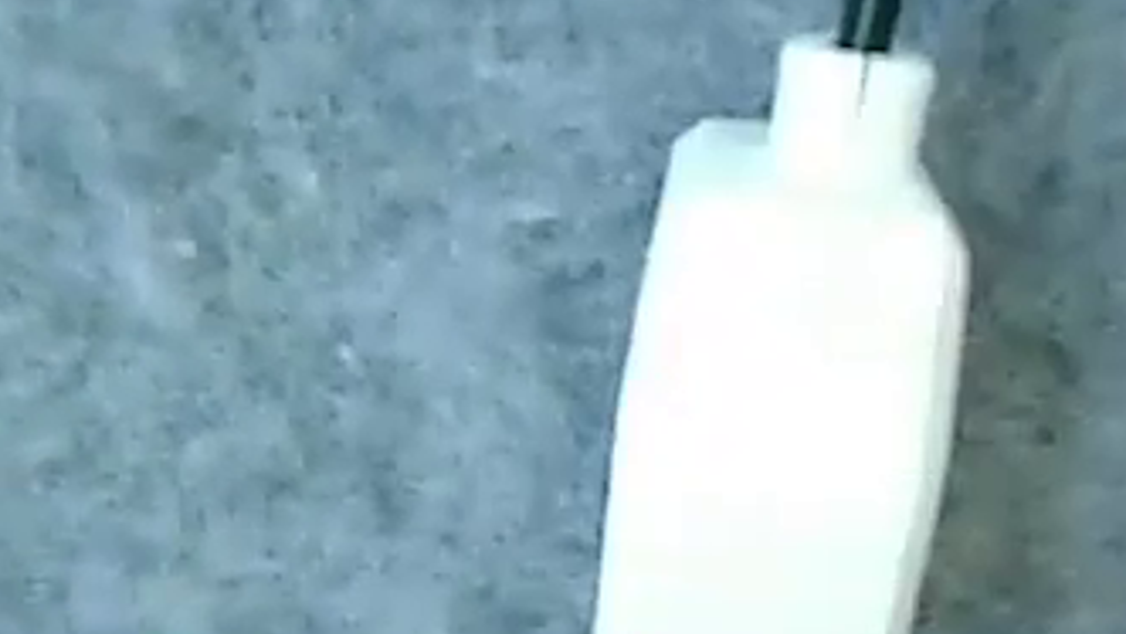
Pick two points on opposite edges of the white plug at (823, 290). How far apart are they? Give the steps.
Real size ≈ 2.1 cm
Opposite edges: (646, 267), (969, 310)
Size in the image = sqrt((969 - 646)^2 + (310 - 267)^2) = 326 px
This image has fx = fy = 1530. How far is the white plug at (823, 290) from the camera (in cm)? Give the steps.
Distance from the camera = focal length * real size / size in the image = 1530 * 2.1 / 326 = 9.9 cm
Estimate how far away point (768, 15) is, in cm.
11.2
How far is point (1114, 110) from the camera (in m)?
0.113
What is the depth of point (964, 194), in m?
0.116
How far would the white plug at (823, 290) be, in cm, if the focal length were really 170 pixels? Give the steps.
Distance from the camera = focal length * real size / size in the image = 170 * 2.1 / 326 = 1.1 cm
